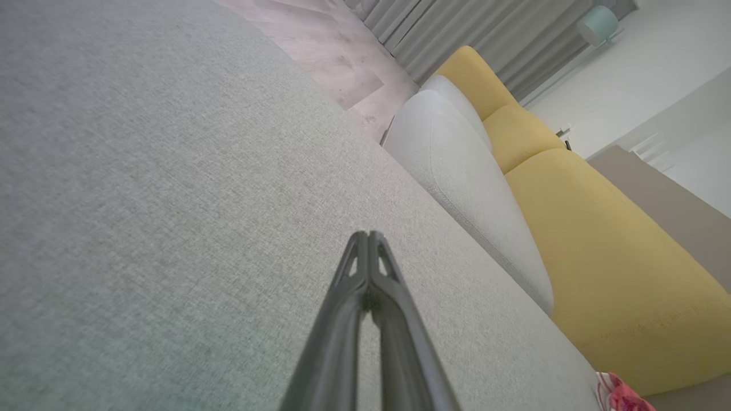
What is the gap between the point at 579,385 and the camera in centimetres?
37.8

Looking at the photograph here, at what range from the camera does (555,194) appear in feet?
3.79

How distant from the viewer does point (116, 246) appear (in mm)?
111

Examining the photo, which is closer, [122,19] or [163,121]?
[163,121]

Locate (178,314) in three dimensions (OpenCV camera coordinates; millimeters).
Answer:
(-78, 40, 114)

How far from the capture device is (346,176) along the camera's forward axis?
10.15 inches

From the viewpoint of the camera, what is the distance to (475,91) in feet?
8.28

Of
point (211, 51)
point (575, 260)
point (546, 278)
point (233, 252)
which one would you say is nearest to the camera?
point (233, 252)

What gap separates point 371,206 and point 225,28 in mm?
244

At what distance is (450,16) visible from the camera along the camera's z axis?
2.95 meters

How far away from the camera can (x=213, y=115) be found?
0.626 ft

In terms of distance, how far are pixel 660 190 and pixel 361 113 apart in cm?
140.7

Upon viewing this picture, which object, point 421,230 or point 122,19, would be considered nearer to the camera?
point 122,19

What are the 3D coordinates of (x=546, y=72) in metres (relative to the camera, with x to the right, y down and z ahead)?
(2.014, -1.613, 3.012)

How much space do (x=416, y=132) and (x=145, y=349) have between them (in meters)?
0.89

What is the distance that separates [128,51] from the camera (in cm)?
17.5

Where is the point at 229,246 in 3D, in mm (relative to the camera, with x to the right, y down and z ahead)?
(-70, 15, 144)

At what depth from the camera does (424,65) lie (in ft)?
10.66

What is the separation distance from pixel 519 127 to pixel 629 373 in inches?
63.20

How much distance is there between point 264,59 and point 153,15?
10.3cm

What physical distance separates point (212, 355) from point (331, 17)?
2.71 metres

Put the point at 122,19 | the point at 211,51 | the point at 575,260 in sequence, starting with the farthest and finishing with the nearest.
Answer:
1. the point at 575,260
2. the point at 211,51
3. the point at 122,19

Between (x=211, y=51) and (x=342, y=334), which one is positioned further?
(x=211, y=51)
